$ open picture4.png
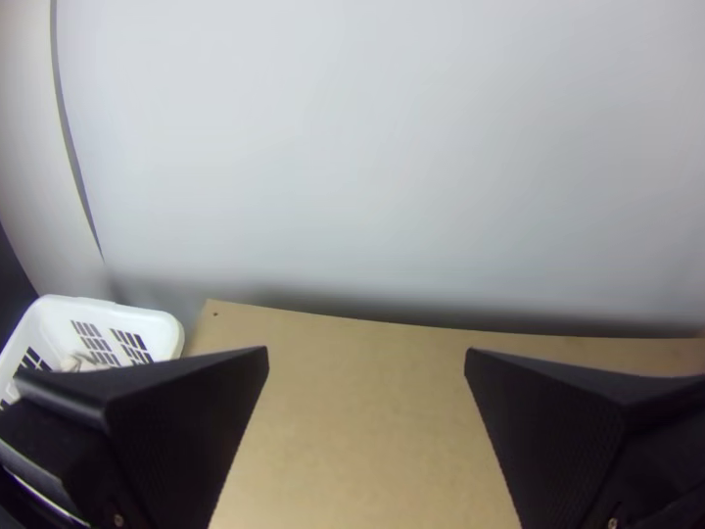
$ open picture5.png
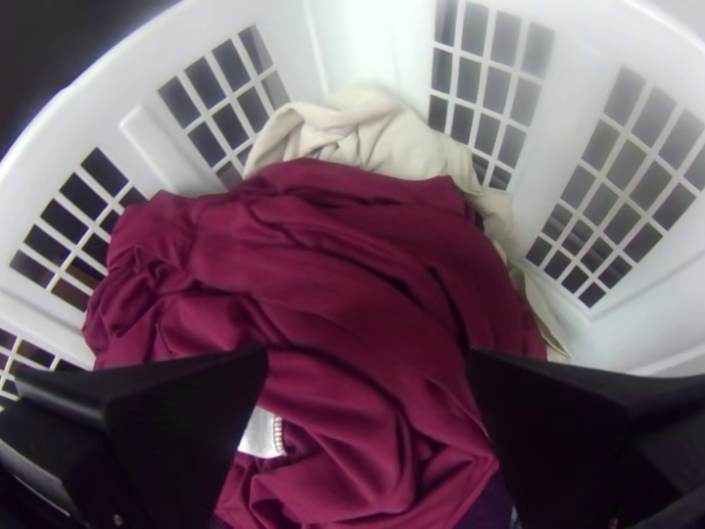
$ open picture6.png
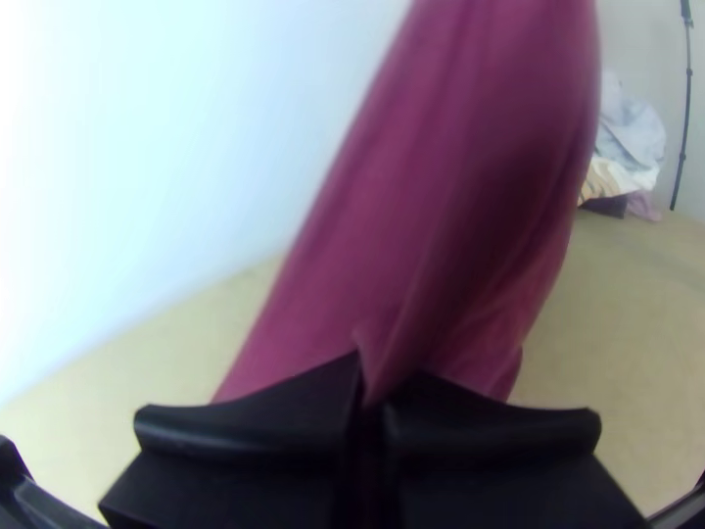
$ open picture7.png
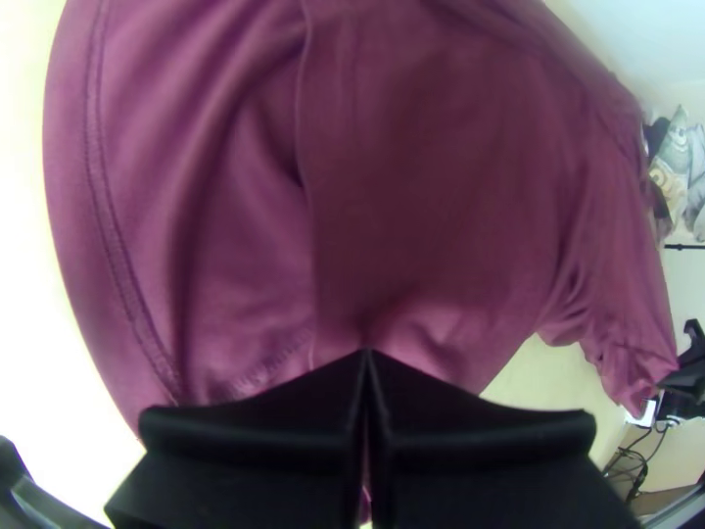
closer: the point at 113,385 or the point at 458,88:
point at 113,385
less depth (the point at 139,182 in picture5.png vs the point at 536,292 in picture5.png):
point at 139,182 in picture5.png
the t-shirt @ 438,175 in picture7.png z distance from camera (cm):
13.6
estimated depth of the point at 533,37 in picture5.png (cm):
14.5
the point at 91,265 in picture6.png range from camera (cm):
37.8
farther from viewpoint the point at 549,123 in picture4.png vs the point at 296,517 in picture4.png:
point at 549,123 in picture4.png
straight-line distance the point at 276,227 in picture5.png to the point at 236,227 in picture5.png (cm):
2.4
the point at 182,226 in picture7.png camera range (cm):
9.3
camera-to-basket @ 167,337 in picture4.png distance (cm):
40.0
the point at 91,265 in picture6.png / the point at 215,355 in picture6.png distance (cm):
26.9
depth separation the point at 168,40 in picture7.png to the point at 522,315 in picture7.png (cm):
6.0
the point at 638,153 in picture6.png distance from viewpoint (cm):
34.0
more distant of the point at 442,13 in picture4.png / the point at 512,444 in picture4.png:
point at 442,13 in picture4.png
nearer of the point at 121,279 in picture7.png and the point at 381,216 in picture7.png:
point at 121,279 in picture7.png
